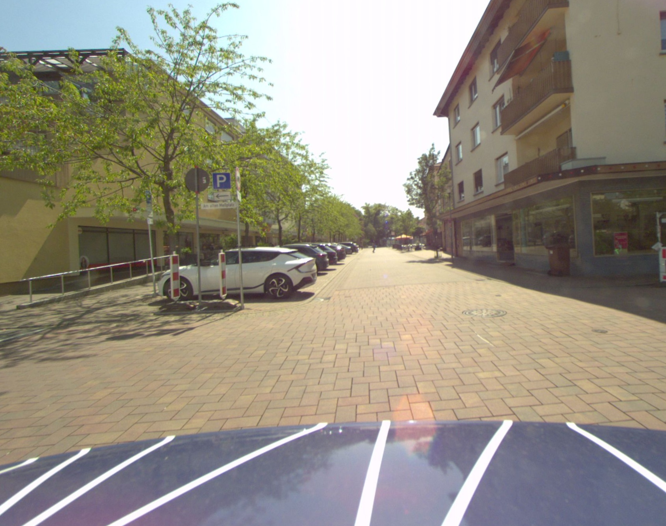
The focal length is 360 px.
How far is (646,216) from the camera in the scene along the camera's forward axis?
1378cm

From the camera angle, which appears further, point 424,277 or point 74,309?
point 424,277

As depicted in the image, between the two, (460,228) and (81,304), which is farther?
(460,228)

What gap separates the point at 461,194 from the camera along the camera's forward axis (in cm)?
2528

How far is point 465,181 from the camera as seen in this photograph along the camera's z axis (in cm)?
2355

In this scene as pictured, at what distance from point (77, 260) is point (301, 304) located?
488 inches

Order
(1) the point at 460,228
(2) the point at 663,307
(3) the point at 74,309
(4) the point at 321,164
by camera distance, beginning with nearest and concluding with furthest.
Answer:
(2) the point at 663,307
(3) the point at 74,309
(1) the point at 460,228
(4) the point at 321,164

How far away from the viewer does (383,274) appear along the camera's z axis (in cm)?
1780

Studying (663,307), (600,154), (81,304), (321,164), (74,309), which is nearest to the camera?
(663,307)

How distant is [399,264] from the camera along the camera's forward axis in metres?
23.5

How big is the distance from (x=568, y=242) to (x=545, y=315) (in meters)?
12.2

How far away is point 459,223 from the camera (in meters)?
25.9

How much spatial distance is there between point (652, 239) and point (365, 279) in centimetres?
1254

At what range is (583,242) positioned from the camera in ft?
34.2

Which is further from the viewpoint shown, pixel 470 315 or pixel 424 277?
pixel 424 277

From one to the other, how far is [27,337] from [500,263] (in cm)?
1788

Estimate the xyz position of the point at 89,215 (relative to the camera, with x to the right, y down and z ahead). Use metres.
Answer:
(-10.06, -2.07, 17.02)

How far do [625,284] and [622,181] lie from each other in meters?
3.31

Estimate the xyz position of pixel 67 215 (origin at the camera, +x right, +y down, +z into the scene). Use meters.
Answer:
(-10.95, -2.07, 17.07)

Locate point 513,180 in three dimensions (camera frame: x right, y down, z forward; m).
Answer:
(7.75, -3.53, 14.16)

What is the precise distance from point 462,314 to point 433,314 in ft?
2.06

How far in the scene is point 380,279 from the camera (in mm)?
15340

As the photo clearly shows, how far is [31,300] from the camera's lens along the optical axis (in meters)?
14.5
